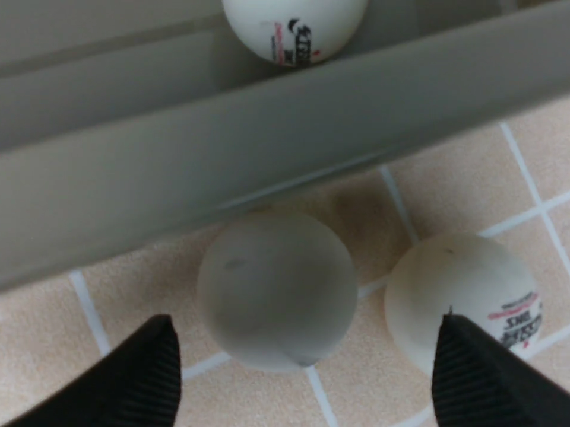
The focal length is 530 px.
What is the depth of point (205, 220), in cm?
6.4
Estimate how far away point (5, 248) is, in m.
0.057
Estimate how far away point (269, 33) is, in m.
0.138
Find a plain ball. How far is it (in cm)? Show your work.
Position in the image: (294, 31)
Endpoints: (235, 33), (353, 33)
Apparent size = 353 - 235 = 118 px
Actual size ≈ 3.2 cm
Depth = focal length · actual size / apparent size = 530 · 3.2 / 118 = 14.4 cm
